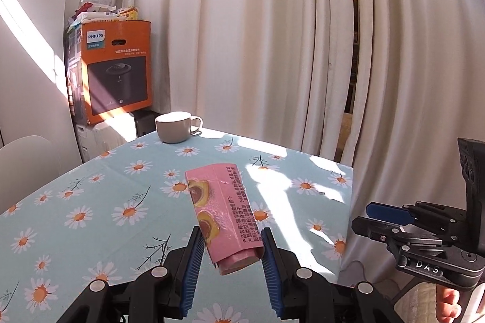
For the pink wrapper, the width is 2.8 centimeters.
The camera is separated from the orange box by 83.5 centimeters.
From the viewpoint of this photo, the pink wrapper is 10.7 centimeters away.
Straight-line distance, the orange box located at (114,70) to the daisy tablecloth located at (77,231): 92.9 centimeters.
